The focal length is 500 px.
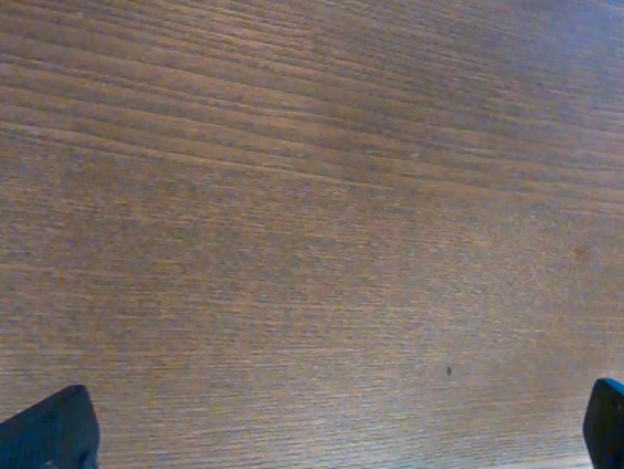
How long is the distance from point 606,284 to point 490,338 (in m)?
0.076

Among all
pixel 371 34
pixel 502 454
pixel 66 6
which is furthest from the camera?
pixel 502 454

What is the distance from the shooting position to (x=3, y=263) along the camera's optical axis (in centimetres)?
18.4

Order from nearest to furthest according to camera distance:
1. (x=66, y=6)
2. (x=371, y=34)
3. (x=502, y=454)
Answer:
(x=66, y=6) → (x=371, y=34) → (x=502, y=454)

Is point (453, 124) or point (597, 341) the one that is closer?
point (453, 124)

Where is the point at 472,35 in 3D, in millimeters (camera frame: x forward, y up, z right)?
(229, 94, 76)

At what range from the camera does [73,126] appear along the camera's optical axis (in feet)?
0.618

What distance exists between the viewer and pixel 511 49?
0.235m

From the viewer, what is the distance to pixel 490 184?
23.3 centimetres

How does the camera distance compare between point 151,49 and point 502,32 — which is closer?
point 151,49

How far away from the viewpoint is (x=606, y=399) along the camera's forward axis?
86 millimetres

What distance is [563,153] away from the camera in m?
0.244

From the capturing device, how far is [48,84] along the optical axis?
18.6cm

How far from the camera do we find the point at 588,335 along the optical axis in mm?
250

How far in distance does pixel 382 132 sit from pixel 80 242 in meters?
0.130

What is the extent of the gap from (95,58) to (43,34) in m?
0.019

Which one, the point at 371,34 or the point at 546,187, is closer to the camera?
the point at 371,34

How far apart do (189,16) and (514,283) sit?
189 mm

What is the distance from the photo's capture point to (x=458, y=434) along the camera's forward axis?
9.12 inches

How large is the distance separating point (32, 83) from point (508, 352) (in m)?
0.234

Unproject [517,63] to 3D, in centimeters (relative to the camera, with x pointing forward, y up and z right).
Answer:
(23.6, 8.4, 10.1)

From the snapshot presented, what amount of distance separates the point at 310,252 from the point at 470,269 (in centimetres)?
7.9

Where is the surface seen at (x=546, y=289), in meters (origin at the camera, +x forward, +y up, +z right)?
(0.243, -0.028, 0.119)
